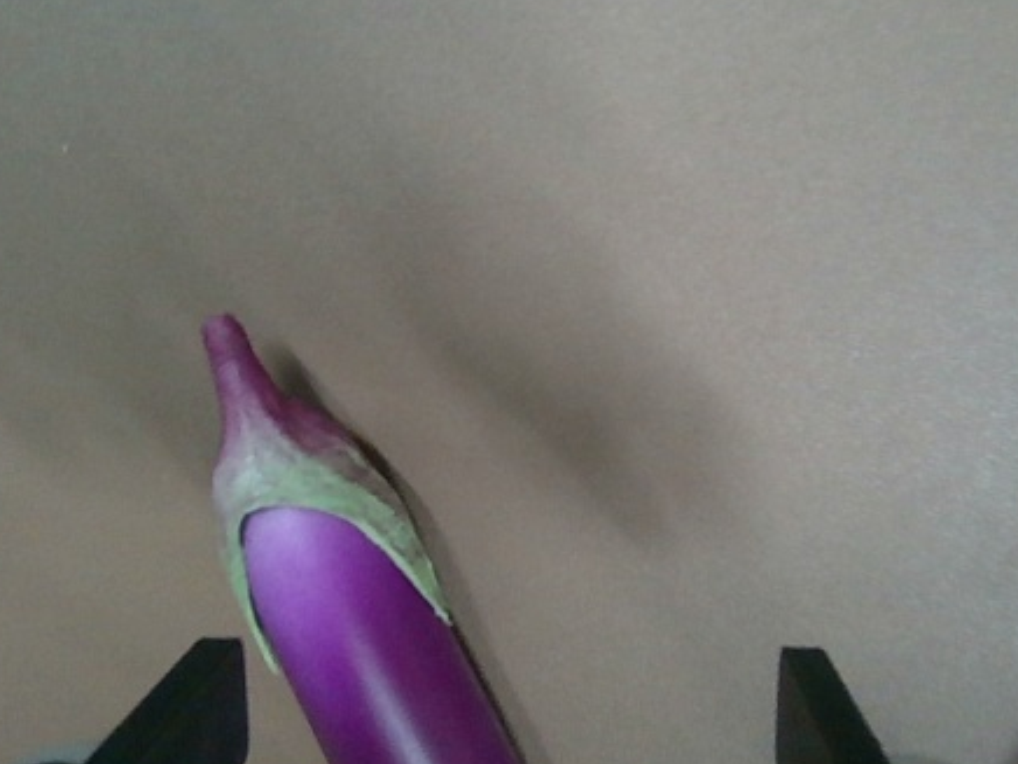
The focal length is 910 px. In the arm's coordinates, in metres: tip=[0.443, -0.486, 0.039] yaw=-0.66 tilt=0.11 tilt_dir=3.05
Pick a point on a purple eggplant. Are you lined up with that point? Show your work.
Purple eggplant: at (379, 697)
Where the gripper would land: (544, 595)
Error right in the image ≈ -0.028 m
Error up in the image ≈ -0.005 m
Image right, in the arm's axes = (cos(yaw), sin(yaw)) = (cos(-0.66), sin(-0.66)) = (0.790, -0.613)
Image up, in the arm's axes = (-sin(yaw), cos(yaw)) = (0.613, 0.790)
Move = error right · image right + error up · image up = -0.028 · (0.790, -0.613) + (-0.005) · (0.613, 0.790) = (-0.025, 0.013) m
New position = tip + move = (0.443, -0.486) + (-0.025, 0.013) = (0.418, -0.473) m
Distance to move = √((-0.025)² + 0.013²) = 0.028 m
Lined up (within 0.02 m)? 0.028 ≥ 0.02, so no
